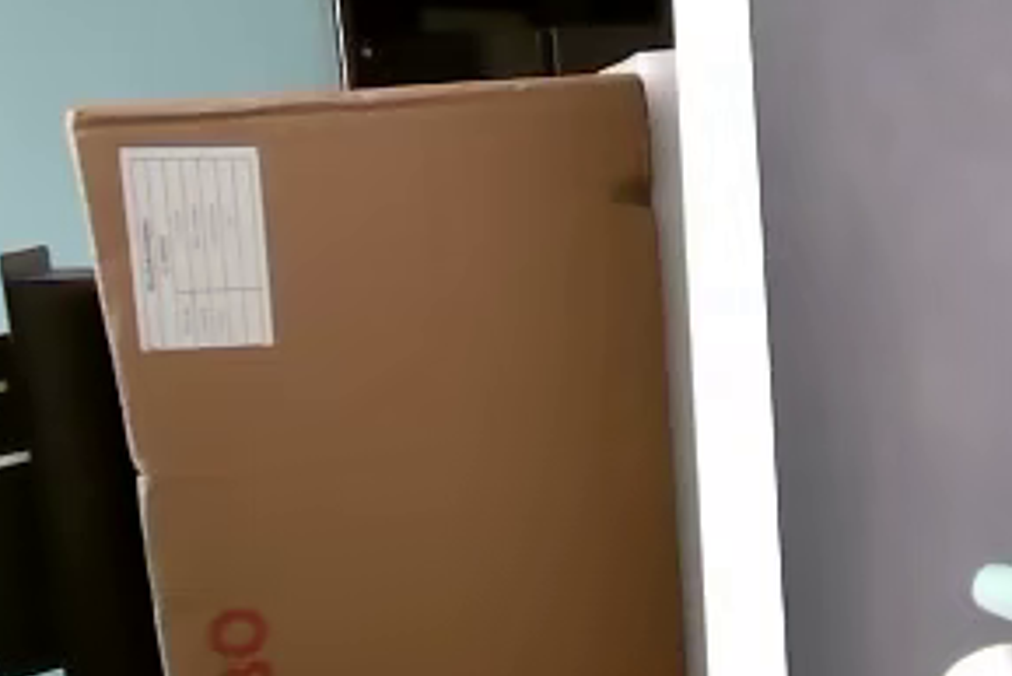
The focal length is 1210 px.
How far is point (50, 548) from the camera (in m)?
0.519
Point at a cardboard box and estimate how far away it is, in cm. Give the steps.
Position in the image: (383, 302)
Edge pixels: (152, 569), (671, 482)
Size in pixels = √((671 - 152)² + (569 - 482)²) = 526 px
True size ≈ 22.2 cm
Distance from the camera = focal length · true size / size in pixels = 1210 · 22.2 / 526 = 51.1 cm
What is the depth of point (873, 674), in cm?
30.8
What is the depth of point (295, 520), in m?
0.513
